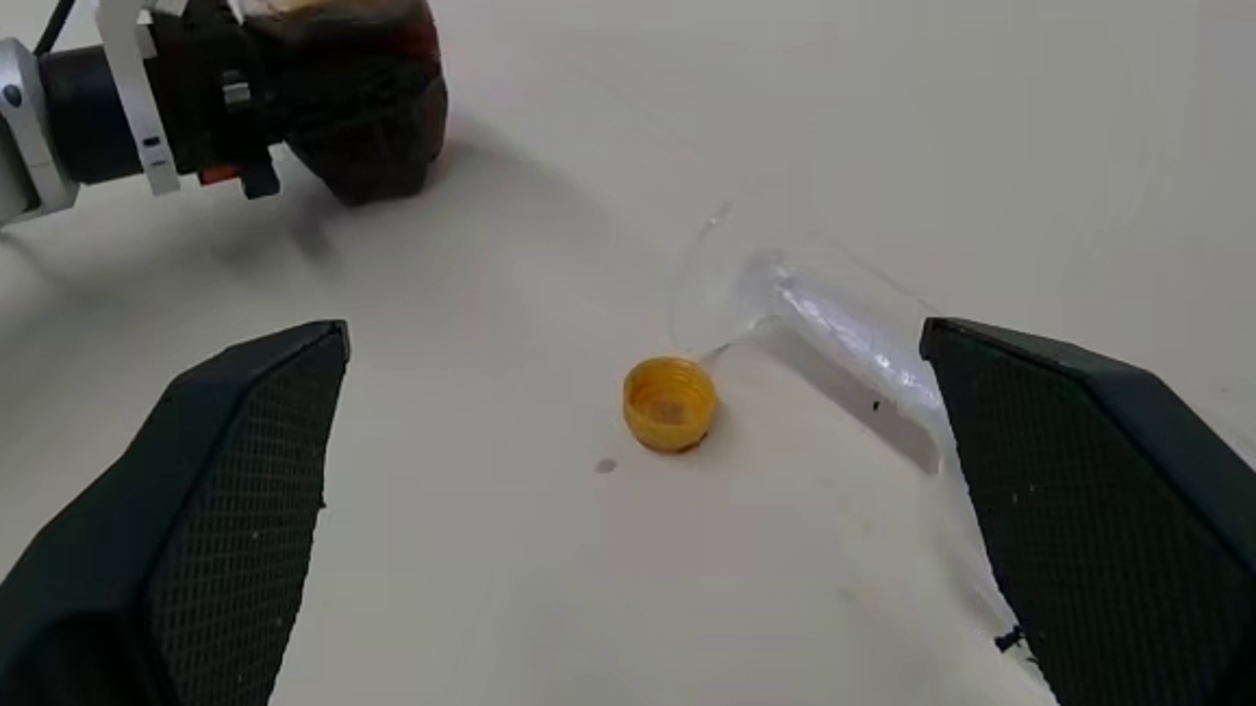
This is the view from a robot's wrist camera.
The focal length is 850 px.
Operator: If your backpack had only a little room left, which would be easier to squeeze in: the bottle @ x=335, y=14 or the yellow cap @ x=670, y=394?
Robot: the yellow cap
Operator: Imagine showing someone this image flipped left-to-right; which object would they see farther left, the bottle @ x=335, y=14 or the yellow cap @ x=670, y=394?
Robot: the yellow cap
Operator: If the arm adds an item to the right end of the row formed by the yellow cap @ x=670, y=394 and the bottle @ x=335, y=14, which one does it go next to, the bottle @ x=335, y=14 or the yellow cap @ x=670, y=394?
Robot: the yellow cap
Operator: Which would more easily pass through a narrow gap, the yellow cap @ x=670, y=394 or the bottle @ x=335, y=14?
Robot: the yellow cap
